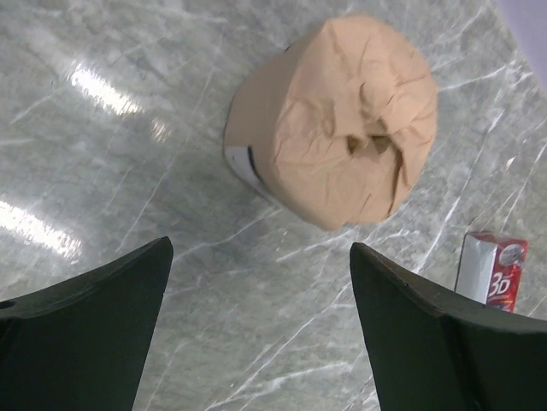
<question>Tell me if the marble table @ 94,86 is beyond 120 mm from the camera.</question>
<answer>Yes</answer>
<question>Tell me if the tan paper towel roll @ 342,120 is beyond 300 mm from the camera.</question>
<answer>No</answer>
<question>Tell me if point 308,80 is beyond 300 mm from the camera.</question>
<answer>No</answer>
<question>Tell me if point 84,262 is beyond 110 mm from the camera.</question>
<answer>Yes</answer>
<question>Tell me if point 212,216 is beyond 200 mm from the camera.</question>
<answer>Yes</answer>
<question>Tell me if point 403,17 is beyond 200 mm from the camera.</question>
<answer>Yes</answer>
